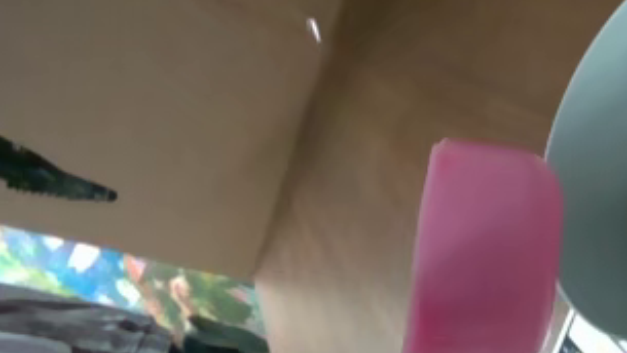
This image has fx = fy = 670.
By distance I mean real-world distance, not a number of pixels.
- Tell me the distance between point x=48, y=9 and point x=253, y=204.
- That's roughly 37.3 cm.
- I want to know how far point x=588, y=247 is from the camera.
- The camera is 21.9 cm from point x=588, y=247.
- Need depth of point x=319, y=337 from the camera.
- Roughly 69.6 cm.
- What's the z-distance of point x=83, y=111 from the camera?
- 95.9 cm, roughly.
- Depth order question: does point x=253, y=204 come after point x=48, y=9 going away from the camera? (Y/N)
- Y.
